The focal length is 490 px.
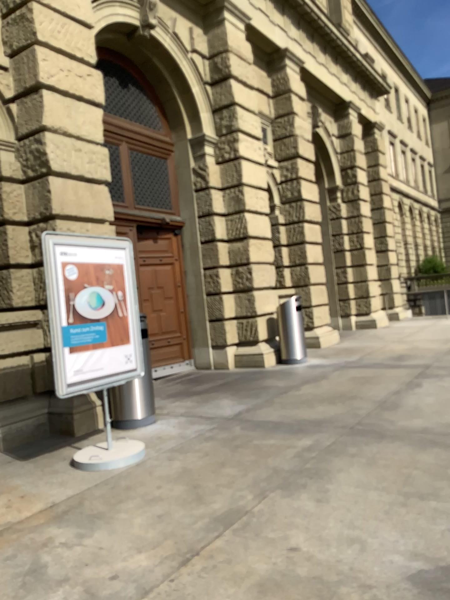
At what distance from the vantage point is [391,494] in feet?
10.3

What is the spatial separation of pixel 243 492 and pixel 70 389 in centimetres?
180

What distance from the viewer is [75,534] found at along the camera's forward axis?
303 cm

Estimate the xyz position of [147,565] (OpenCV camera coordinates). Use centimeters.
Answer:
(-40, 143, 260)

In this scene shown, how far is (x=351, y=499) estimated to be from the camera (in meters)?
3.12

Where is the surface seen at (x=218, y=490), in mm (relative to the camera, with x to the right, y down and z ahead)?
(-43, 1394, 3496)

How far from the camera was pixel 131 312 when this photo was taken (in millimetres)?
4949

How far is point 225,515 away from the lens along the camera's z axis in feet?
10.1

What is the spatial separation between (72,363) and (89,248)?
106 cm

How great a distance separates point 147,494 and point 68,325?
162 cm

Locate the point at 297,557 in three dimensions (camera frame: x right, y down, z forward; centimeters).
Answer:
(38, 136, 253)

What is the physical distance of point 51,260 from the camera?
165 inches

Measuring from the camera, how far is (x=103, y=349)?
182 inches

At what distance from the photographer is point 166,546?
277cm

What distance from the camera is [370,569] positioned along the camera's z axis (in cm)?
237
